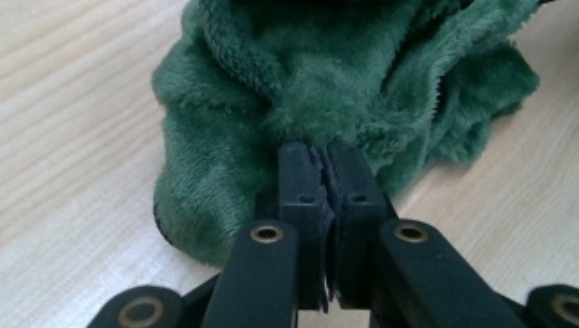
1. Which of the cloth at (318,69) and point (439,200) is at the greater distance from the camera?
Probably point (439,200).
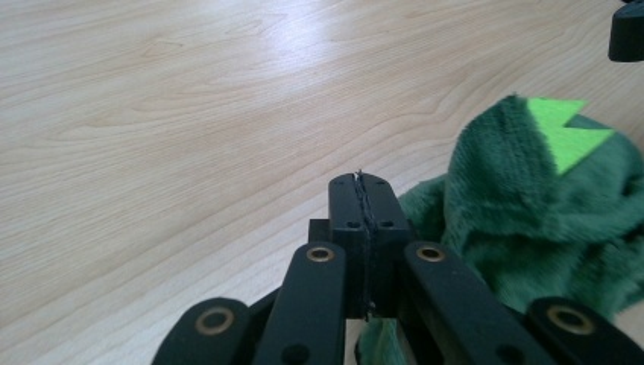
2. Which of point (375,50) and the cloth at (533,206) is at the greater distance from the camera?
Probably point (375,50).
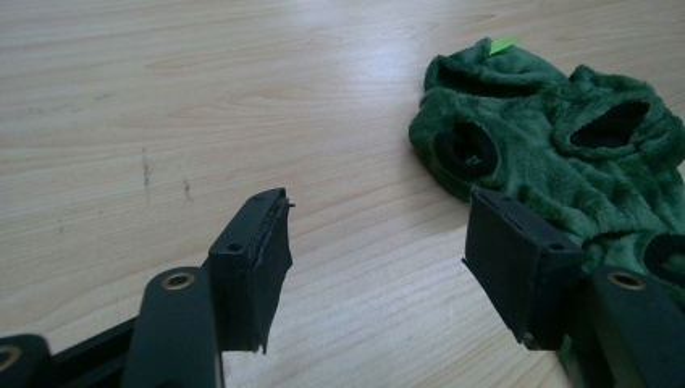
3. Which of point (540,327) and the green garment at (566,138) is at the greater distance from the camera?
Probably the green garment at (566,138).
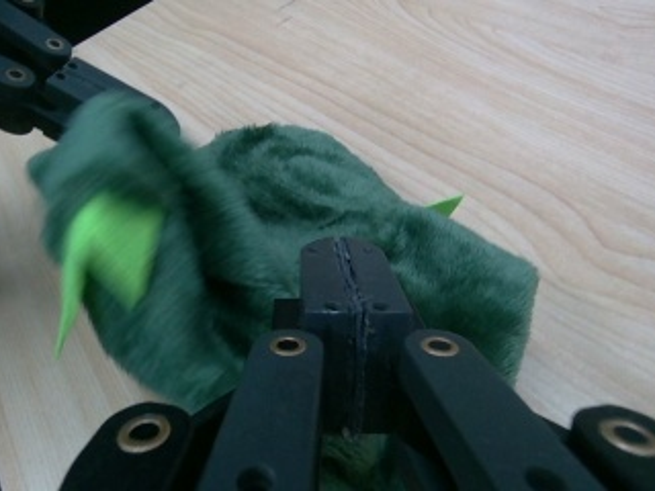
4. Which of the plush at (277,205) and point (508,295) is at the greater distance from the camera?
Probably the plush at (277,205).
